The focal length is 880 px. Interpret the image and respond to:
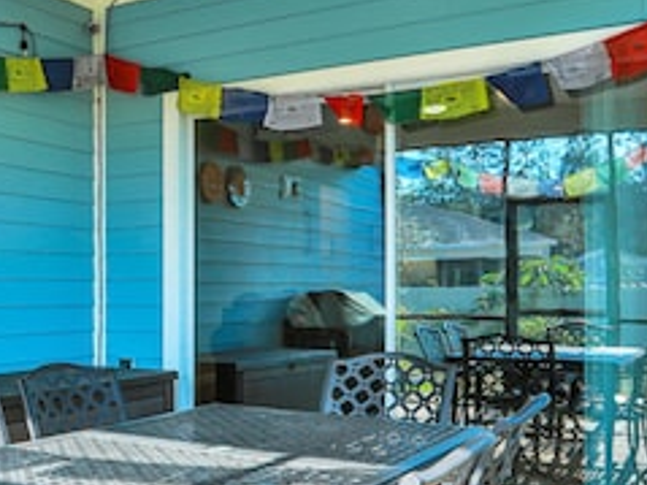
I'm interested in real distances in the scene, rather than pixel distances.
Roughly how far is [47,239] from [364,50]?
206 cm

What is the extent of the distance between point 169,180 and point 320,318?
4.25 feet

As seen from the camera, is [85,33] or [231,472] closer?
[231,472]

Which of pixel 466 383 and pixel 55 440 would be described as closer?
pixel 55 440

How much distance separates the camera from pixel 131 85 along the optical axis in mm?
5244

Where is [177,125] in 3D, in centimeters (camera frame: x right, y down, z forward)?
(-90, -71, 539)

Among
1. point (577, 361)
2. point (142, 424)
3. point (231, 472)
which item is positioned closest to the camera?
point (231, 472)

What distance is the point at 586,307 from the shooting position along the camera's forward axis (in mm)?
4744

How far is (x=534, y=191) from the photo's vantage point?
16.0ft

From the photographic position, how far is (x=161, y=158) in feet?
17.7

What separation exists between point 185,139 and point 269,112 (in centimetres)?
61

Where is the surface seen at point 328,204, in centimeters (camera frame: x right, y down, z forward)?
(1, -23, 566)

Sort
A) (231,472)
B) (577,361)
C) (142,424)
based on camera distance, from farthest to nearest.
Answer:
(577,361) → (142,424) → (231,472)

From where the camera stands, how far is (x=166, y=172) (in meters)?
5.37

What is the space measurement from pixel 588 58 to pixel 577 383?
1569 mm

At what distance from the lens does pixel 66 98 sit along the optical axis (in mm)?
5228

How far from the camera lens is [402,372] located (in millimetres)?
3875

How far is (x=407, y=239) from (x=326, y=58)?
1093 millimetres

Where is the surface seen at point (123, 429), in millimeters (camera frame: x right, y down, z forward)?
(-677, 638, 2929)

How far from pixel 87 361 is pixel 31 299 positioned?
2.07 ft

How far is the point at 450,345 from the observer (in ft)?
16.7

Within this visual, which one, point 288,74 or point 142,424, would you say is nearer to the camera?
point 142,424

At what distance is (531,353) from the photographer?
4.91 m
